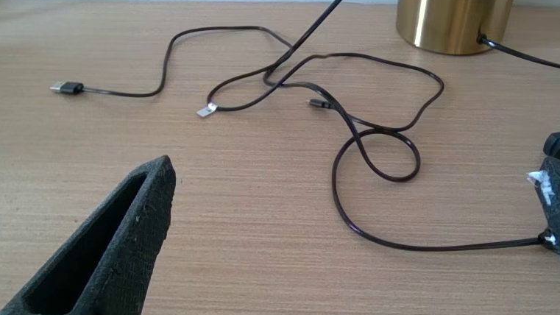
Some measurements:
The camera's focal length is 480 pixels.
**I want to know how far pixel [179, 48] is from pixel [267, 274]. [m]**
About 0.310 m.

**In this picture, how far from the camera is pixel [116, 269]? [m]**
Its depth is about 0.086 m.

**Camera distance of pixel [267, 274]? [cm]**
Roughly 32.5 cm.

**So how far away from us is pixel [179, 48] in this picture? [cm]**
Pixel [179, 48] sits about 54.1 cm away.

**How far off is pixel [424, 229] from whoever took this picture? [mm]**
Looks like 344 mm.

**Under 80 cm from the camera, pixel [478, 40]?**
yes

